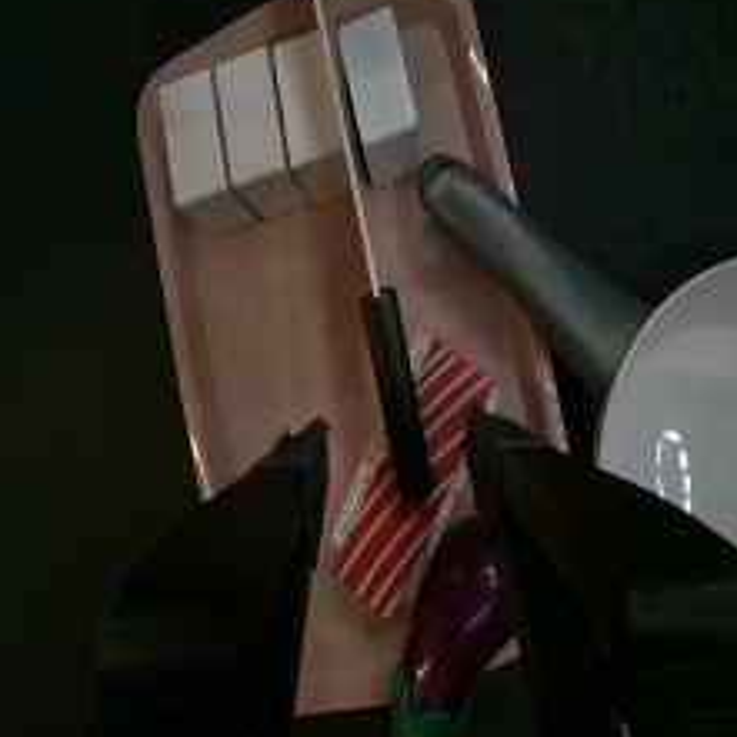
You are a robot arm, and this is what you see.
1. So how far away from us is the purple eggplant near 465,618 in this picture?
18 cm.
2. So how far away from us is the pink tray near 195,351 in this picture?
22 cm.
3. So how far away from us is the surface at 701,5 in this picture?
21 cm.
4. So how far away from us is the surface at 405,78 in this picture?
19 cm.
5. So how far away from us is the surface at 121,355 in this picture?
24 cm.
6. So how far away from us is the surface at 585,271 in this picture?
19 cm.
